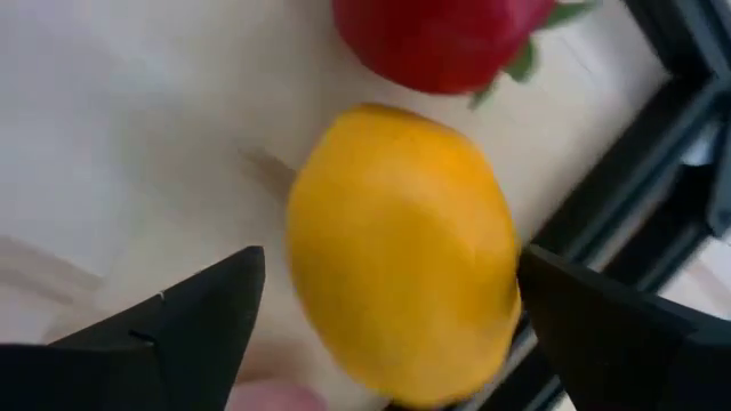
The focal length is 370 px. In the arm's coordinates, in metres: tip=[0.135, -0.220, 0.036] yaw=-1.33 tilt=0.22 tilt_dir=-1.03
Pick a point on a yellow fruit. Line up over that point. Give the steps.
Yellow fruit: at (399, 298)
Where the gripper would land: (400, 268)
Error right in the image: about -0.002 m
Error up in the image: about -0.006 m
Image right, in the arm's axes = (cos(yaw), sin(yaw)) = (cos(-1.33), sin(-1.33)) = (0.238, -0.971)
Image up, in the arm's axes = (-sin(yaw), cos(yaw)) = (0.971, 0.238)
Move = error right * image right + error up * image up = -0.002 * (0.238, -0.971) + (-0.006) * (0.971, 0.238) = (-0.006, 0.001) m
Target = tip + move = (0.135, -0.220) + (-0.006, 0.001) = (0.129, -0.219) m
Distance to move = sqrt((-0.006)^2 + 0.001^2) = 0.006 m
Lined up already (within 0.02 m)? 0.006 < 0.02, so yes
